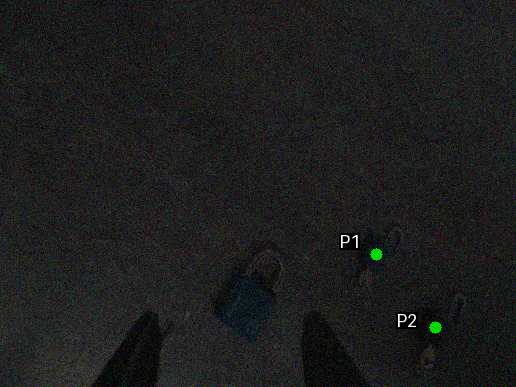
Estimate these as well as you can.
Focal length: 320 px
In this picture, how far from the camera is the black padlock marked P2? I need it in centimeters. 30.3
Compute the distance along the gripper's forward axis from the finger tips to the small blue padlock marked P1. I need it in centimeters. 15.2
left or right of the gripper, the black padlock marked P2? right
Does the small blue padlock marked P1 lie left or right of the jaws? right
